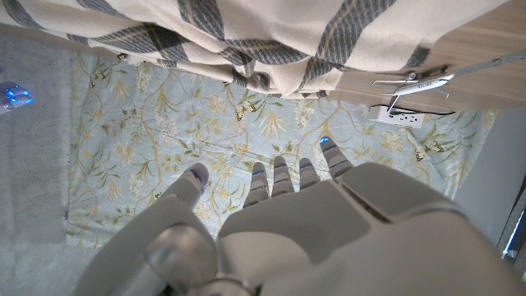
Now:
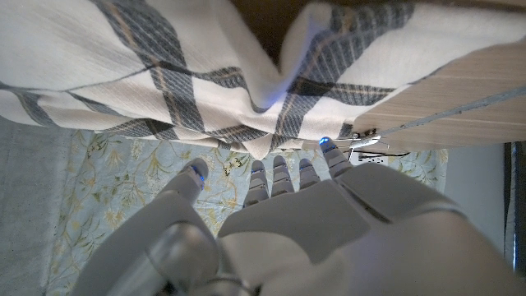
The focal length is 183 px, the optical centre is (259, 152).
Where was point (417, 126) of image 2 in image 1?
[519, 61]
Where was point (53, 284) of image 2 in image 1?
[74, 205]
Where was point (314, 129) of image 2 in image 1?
[372, 52]
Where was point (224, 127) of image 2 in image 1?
[250, 37]
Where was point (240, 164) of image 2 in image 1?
[253, 109]
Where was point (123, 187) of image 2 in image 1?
[131, 122]
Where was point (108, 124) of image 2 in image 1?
[101, 29]
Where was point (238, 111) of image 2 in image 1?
[271, 15]
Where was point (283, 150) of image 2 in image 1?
[304, 96]
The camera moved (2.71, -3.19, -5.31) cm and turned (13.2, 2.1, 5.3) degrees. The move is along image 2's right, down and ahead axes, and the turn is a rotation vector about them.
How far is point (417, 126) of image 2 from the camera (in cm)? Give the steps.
In image 1: (519, 61)
Lens distortion: small, but non-square pixels can throw off triangulation
Depth by eye ≈ 29.2 cm
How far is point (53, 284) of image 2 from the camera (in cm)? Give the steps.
In image 1: (74, 205)
Lens distortion: small, but non-square pixels can throw off triangulation
Depth by eye ≈ 84.7 cm
